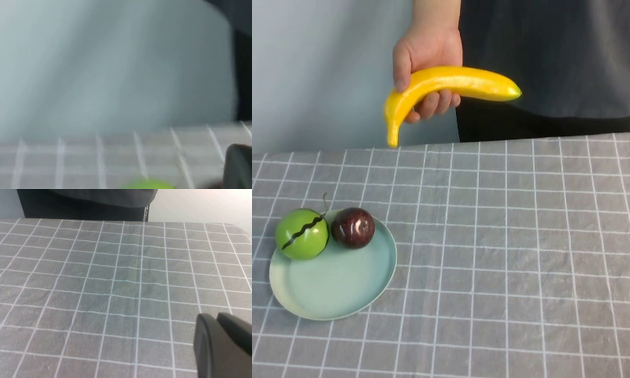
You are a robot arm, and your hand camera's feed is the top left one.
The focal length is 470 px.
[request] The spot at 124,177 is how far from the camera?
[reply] 556mm
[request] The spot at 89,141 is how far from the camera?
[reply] 623mm
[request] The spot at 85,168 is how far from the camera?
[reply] 571mm
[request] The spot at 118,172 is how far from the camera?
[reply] 565mm
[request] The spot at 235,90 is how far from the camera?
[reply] 836mm
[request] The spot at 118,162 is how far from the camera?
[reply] 581mm
